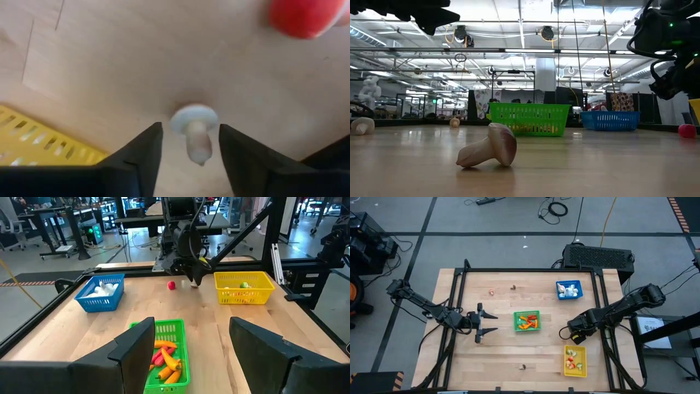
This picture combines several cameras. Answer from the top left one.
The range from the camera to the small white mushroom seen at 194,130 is 10.2 centimeters.
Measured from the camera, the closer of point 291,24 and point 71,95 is point 291,24.
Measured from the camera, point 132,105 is 11.8 centimeters away.
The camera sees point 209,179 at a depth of 16.1 centimeters.
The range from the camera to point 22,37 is 9.6 centimeters.
